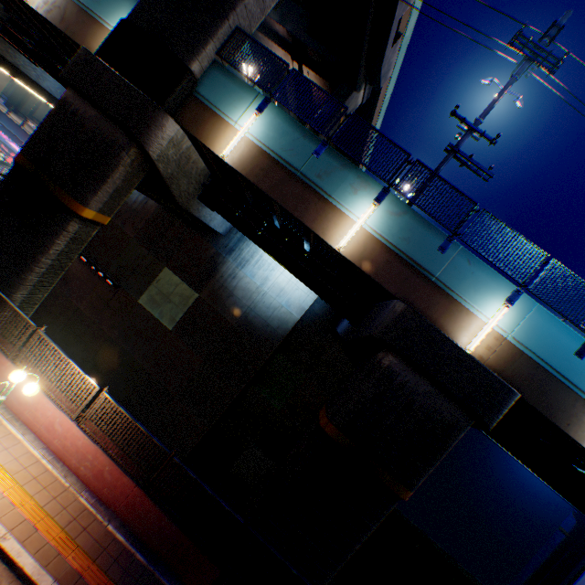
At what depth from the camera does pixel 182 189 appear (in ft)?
40.8

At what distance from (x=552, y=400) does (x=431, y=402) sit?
3.86 metres

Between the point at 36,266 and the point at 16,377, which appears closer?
the point at 16,377

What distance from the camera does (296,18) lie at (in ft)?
80.4

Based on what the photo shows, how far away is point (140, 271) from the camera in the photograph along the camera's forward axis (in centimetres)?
1959

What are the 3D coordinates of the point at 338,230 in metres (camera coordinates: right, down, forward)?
(1.52, -2.03, 9.62)

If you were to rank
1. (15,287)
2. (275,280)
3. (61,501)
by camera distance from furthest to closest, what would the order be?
(275,280)
(15,287)
(61,501)

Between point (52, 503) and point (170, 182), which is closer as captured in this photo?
point (52, 503)

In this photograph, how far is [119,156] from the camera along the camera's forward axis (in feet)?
31.9

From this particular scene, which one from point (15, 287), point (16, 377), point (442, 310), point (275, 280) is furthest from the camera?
point (275, 280)

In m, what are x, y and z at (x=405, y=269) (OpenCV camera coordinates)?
(3.62, -0.75, 9.38)

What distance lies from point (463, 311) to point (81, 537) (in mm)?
11664

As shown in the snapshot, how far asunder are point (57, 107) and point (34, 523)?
39.7 feet

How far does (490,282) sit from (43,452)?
44.4ft

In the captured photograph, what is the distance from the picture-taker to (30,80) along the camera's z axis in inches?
727

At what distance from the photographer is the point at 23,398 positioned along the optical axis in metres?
7.95

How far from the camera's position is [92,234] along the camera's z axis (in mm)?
11000

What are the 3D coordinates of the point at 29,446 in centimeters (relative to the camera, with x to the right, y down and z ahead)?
(-681, 399, 758)

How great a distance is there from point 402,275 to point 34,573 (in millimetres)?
11131

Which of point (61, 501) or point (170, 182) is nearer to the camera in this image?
point (61, 501)

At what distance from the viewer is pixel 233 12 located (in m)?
9.61

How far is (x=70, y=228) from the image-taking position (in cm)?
1006

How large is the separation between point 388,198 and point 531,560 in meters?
53.8
